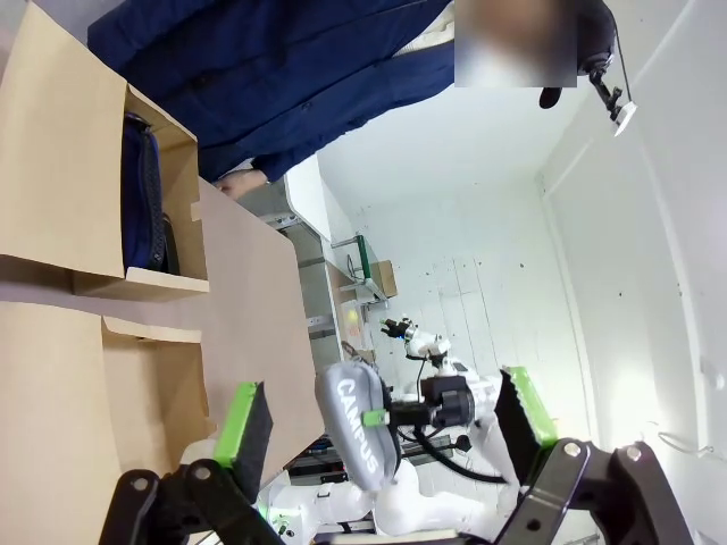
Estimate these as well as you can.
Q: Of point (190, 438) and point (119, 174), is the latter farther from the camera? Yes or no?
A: No
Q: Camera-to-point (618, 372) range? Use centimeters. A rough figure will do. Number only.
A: 248
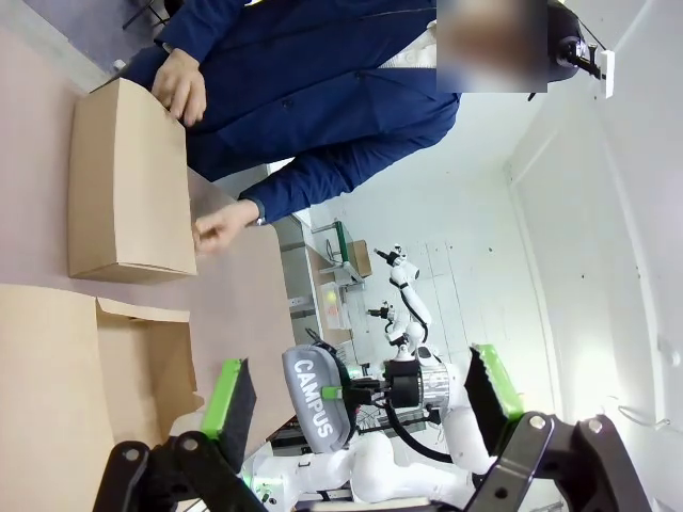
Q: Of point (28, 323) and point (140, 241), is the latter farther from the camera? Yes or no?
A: Yes
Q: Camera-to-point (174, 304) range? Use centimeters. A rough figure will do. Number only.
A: 60
